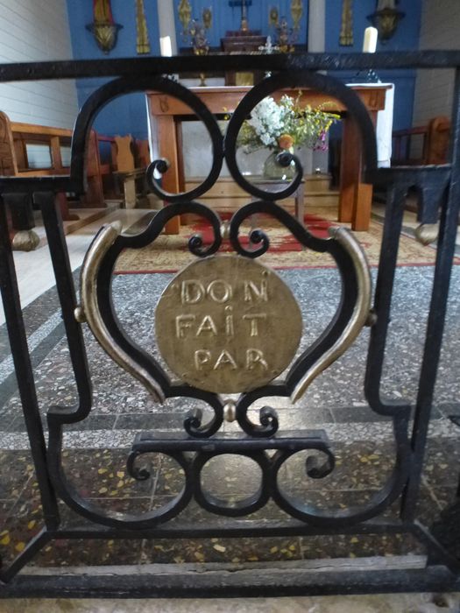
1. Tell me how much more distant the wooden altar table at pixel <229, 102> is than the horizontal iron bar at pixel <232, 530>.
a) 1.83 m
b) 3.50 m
a
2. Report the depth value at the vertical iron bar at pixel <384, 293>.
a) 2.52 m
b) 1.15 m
b
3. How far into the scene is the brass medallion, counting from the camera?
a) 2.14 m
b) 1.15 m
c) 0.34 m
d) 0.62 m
b
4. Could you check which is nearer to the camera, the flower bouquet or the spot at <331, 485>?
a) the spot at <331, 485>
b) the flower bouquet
a
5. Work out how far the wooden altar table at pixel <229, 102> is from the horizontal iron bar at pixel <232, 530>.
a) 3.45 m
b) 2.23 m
b
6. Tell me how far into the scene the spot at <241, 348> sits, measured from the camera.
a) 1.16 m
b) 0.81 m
a
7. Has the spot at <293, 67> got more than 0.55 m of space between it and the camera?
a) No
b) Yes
b
